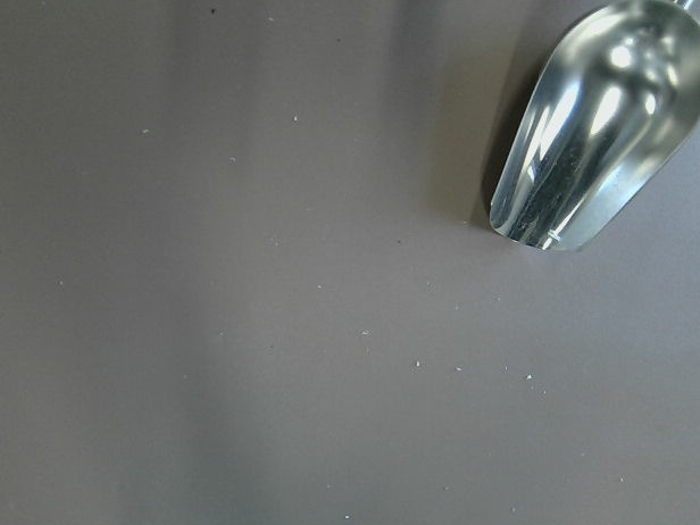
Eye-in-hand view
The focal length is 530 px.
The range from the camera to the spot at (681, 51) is 28.7 cm.
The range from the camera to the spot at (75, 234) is 29.7 cm.
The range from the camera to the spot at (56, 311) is 30.6 cm.
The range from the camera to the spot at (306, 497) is 35.8 cm.
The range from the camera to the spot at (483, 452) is 37.1 cm.
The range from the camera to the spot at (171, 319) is 31.7 cm.
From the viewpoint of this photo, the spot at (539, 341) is 35.8 cm away.
